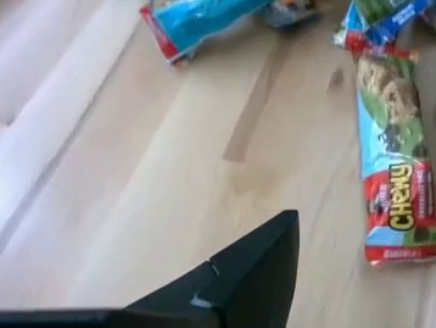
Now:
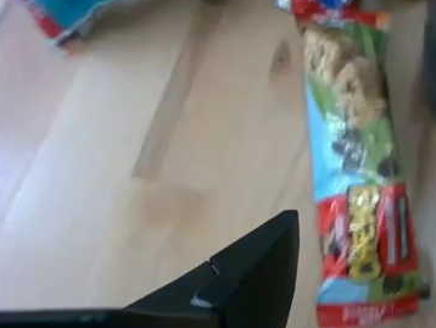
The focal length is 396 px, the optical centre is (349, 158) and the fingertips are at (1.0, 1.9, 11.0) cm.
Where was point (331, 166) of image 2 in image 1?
[377, 150]
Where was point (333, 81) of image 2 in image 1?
[379, 92]
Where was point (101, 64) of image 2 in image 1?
[202, 78]
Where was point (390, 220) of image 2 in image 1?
[421, 186]
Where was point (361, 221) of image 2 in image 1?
[399, 187]
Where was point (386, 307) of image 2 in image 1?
[416, 251]
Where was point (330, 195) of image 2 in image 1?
[375, 171]
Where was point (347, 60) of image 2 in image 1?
[390, 79]
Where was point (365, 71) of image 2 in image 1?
[403, 87]
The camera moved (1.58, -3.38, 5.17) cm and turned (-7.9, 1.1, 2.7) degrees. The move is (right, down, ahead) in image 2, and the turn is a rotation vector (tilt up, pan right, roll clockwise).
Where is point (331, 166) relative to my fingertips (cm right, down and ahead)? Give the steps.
Same point in image 1: (377, 150)
Lens distortion: small
With the camera's turn undone = (377, 150) rotated by (7.9, -1.1, -2.7) degrees = (368, 94)
Parallax in y = 94 - 166 = -72 px
Pixels from centre = 94 - 158 = -64 px
Depth = (focal length * move down - pixels from centre * move ahead) / parallax = (396 * (-3.38) - (-64) * 5.17) / (-72) = (-1338.48 - (-330.88)) / (-72) = -1007.6 / (-72) = 14.0 cm
Right of the camera = (x - centre x) * depth / focal length = (331 - 349) * 14.0 / 396 = -0.6 cm
Down from the camera = (y - centre y) * depth / focal length = (166 - 158) * 14.0 / 396 = 0.3 cm
Offset = (right, down, depth) - fingertips = (-0.6, 0.3, 14.0) - (1.0, 1.9, 11.0) = (-1.6, -1.6, 3.0) cm
Between the fingers? no
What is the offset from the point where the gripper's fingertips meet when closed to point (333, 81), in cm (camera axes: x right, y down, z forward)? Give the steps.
Same point in image 1: (379, 92)
Lens distortion: small
With the camera's turn undone = (379, 92) rotated by (7.9, -1.1, -2.7) degrees = (368, 33)
Parallax in y = 33 - 81 = -48 px
Pixels from centre = 33 - 158 = -125 px
Depth = (focal length * move down - pixels from centre * move ahead) / parallax = (396 * (-3.38) - (-125) * 5.17) / (-48) = (-1338.48 - (-646.25)) / (-48) = -692.23 / (-48) = 14.4 cm
Right of the camera = (x - centre x) * depth / focal length = (333 - 349) * 14.4 / 396 = -0.6 cm
Down from the camera = (y - centre y) * depth / focal length = (81 - 158) * 14.4 / 396 = -2.8 cm
Offset = (right, down, depth) - fingertips = (-0.6, -2.8, 14.4) - (1.0, 1.9, 11.0) = (-1.6, -4.7, 3.4) cm
Between the fingers? no
